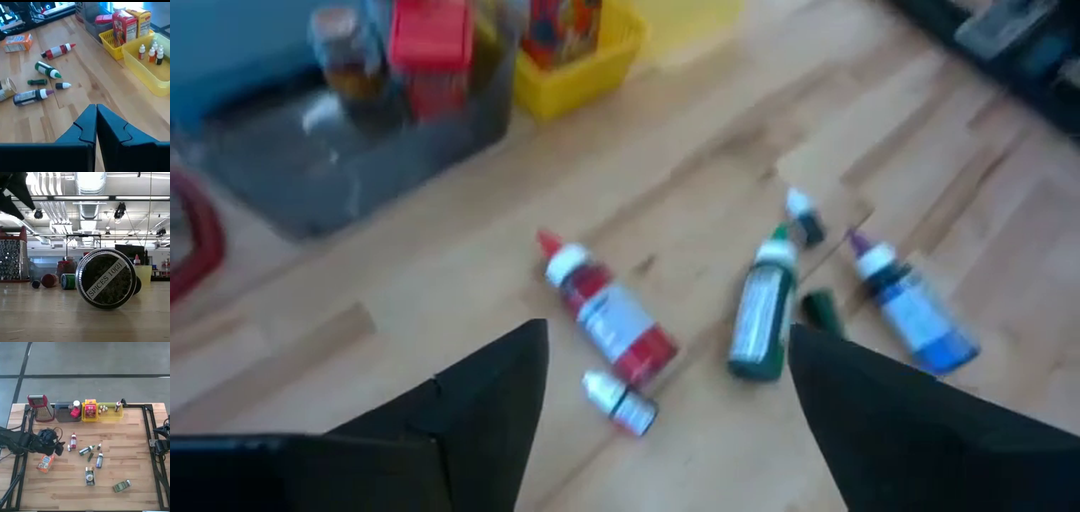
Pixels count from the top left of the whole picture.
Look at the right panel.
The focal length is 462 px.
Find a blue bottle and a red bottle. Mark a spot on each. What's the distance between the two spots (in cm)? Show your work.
Blue bottle: pixel (910, 305), depth ~ 32.0 cm
Red bottle: pixel (608, 309), depth ~ 27.6 cm
Offset in the image plane ~ 20.9 cm
Depth offset = 32.0 - 27.6 = 4.4 cm
Distance = sqrt(offset in the image plane**2 + depth offset**2) = sqrt(20.9**2 + 4.4**2) = 21.4 cm
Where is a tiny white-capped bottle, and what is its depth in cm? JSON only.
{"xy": [621, 402], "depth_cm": 26.7}
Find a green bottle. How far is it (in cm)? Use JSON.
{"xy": [763, 305], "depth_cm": 29.5}
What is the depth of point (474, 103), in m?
0.301
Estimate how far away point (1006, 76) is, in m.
0.502
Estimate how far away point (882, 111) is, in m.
0.458
